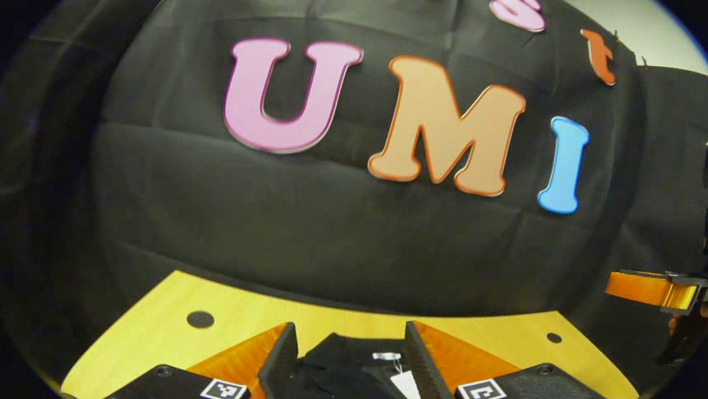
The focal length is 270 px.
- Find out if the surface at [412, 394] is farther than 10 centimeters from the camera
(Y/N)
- Y
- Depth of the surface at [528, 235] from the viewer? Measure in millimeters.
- 543 millimeters
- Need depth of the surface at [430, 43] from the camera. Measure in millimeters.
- 465 millimeters
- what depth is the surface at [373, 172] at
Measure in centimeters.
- 50.1 centimeters
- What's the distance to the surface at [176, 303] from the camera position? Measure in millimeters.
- 364 millimeters
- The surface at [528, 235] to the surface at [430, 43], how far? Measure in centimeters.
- 57.1 centimeters
